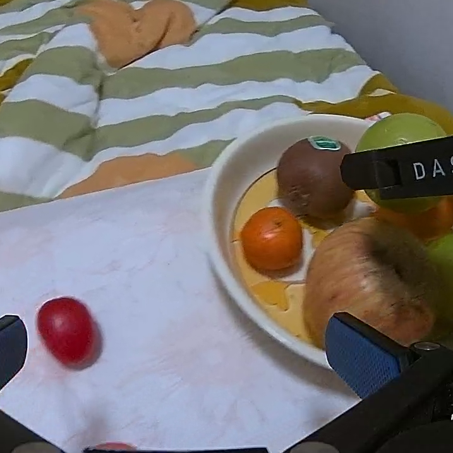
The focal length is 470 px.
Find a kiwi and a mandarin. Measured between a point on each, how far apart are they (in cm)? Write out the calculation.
Kiwi: at (309, 176), depth ≈ 27.7 cm
Mandarin: at (270, 237), depth ≈ 25.4 cm
Difference across the image ≈ 4.6 cm
Depth difference = 27.7 − 25.4 = 2.3 cm
Straight-line distance = √(difference across the image² + depth difference²) = √(4.6² + 2.3²) = 5.1 cm
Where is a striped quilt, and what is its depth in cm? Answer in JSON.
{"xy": [50, 100], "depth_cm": 61.5}
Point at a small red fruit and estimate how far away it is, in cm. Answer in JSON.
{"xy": [66, 330], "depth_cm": 22.3}
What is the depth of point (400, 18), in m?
0.851
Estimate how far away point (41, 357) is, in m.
0.234
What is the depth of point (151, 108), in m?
0.693
